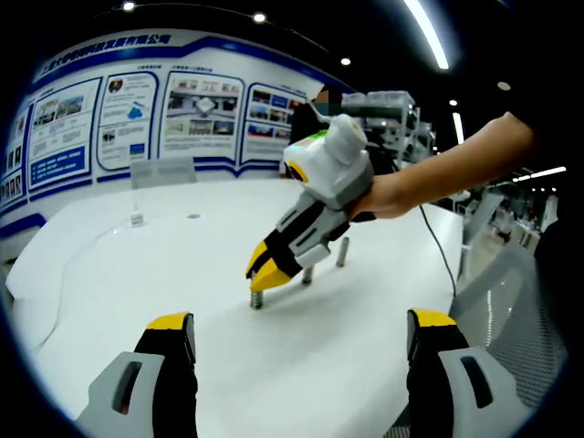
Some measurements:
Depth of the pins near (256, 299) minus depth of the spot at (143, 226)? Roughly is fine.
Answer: -16 cm
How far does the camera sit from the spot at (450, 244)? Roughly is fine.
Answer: 53 cm
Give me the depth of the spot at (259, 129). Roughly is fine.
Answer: 225 cm
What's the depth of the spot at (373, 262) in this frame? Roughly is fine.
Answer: 38 cm
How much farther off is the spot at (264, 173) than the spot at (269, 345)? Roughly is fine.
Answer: 238 cm
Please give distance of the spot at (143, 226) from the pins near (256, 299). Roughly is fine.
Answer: 39 cm
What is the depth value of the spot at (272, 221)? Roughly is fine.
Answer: 54 cm
